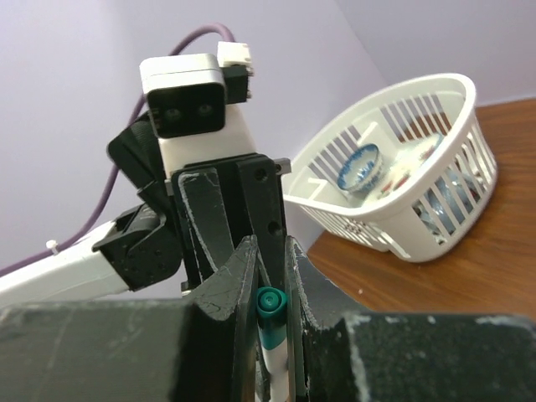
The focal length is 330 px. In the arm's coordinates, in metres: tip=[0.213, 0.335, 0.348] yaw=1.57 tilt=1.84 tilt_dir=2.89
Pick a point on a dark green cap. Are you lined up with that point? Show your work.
Dark green cap: at (270, 303)
Going straight down, the gripper lands: below the picture
Gap right in the picture ≈ 0.002 m
Gap up in the picture ≈ -0.038 m (as if seen from straight overhead; perspective puts the point's pixel above the landing spot)
Picture right, in the arm's axes = (cos(yaw), sin(yaw)) = (cos(1.57), sin(1.57)) = (0.001, 1.000)
Picture up, in the arm's axes = (-sin(yaw), cos(yaw)) = (-1.000, 0.001)
Move = gap right × picture right + gap up × picture up = 0.002 × (0.001, 1.000) + (-0.038) × (-1.000, 0.001) = (0.038, 0.002) m
New position = tip + move = (0.213, 0.335) + (0.038, 0.002) = (0.251, 0.337) m
Length of the move = √(0.038² + 0.002²) = 0.038 m
Lined up (within 0.02 m)? 0.038 ≥ 0.02, so no
